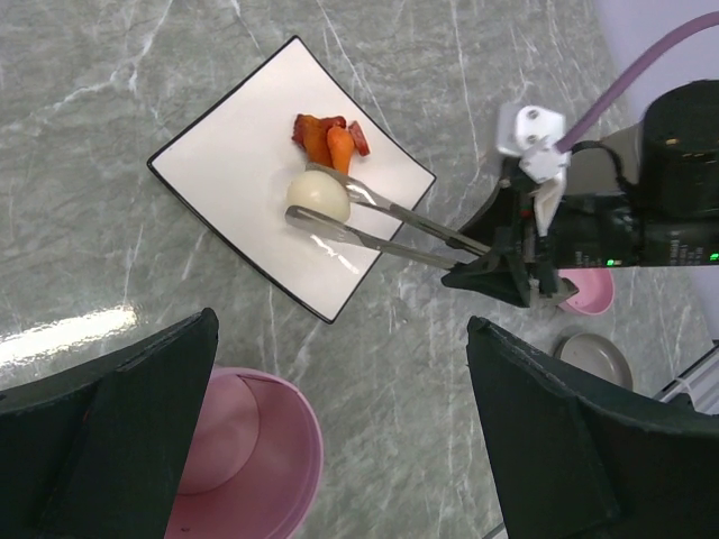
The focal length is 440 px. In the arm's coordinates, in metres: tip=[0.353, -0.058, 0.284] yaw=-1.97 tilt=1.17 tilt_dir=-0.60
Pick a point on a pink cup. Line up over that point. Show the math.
Pink cup: pixel (253, 466)
Spot straight below the gripper: (215, 356)
Gap right in the image: about 0.034 m
Gap up in the image: about -0.088 m
Image right, in the arm's axes = (cos(yaw), sin(yaw)) = (cos(-1.97), sin(-1.97)) = (-0.389, -0.921)
Image up, in the arm's axes = (-sin(yaw), cos(yaw)) = (0.921, -0.389)
Move = gap right * image right + gap up * image up = 0.034 * (-0.389, -0.921) + (-0.088) * (0.921, -0.389) = (-0.094, 0.003) m
New position = tip + move = (0.353, -0.058) + (-0.094, 0.003) = (0.259, -0.055) m
Length of the move = sqrt((-0.094)^2 + 0.003^2) = 0.094 m
Lined up before the move (within 0.02 m)? 0.094 >= 0.02, so no
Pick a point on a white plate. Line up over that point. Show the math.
White plate: pixel (230, 165)
Spot straight below the gripper: (215, 356)
Gap right in the image: about -0.005 m (as if seen from straight overhead; perspective puts the point's pixel right of the landing spot)
Gap up in the image: about 0.174 m
Image right, in the arm's axes = (cos(yaw), sin(yaw)) = (cos(-1.97), sin(-1.97)) = (-0.389, -0.921)
Image up, in the arm's axes = (-sin(yaw), cos(yaw)) = (0.921, -0.389)
Move = gap right * image right + gap up * image up = -0.005 * (-0.389, -0.921) + 0.174 * (0.921, -0.389) = (0.162, -0.063) m
New position = tip + move = (0.353, -0.058) + (0.162, -0.063) = (0.515, -0.121) m
Length of the move = sqrt(0.162^2 + (-0.063)^2) = 0.174 m
Lined up before the move (within 0.02 m)? 0.174 >= 0.02, so no
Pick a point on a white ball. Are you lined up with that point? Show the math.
White ball: pixel (316, 191)
Spot straight below the gripper: (215, 356)
Gap right in the image: about 0.065 m
Gap up in the image: about 0.146 m
Image right, in the arm's axes = (cos(yaw), sin(yaw)) = (cos(-1.97), sin(-1.97)) = (-0.389, -0.921)
Image up, in the arm's axes = (-sin(yaw), cos(yaw)) = (0.921, -0.389)
Move = gap right * image right + gap up * image up = 0.065 * (-0.389, -0.921) + 0.146 * (0.921, -0.389) = (0.109, -0.117) m
New position = tip + move = (0.353, -0.058) + (0.109, -0.117) = (0.462, -0.175) m
Length of the move = sqrt(0.109^2 + (-0.117)^2) = 0.160 m
Lined up (within 0.02 m)? 0.160 >= 0.02, so no
